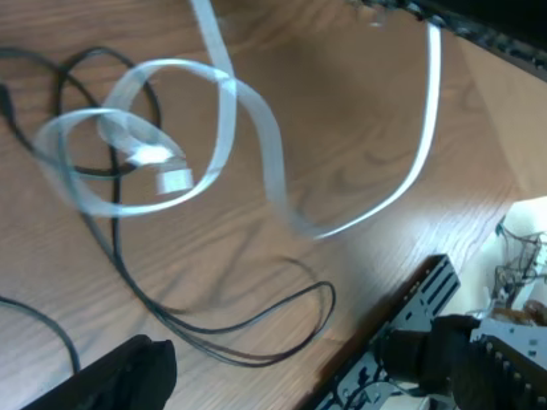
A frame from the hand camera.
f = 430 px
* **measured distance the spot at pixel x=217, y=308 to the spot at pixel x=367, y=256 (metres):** 0.233
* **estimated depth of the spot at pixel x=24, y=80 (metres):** 0.388
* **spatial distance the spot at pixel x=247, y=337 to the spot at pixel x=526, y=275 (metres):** 2.565
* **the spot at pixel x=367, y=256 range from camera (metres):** 0.586
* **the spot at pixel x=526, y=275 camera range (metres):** 2.476
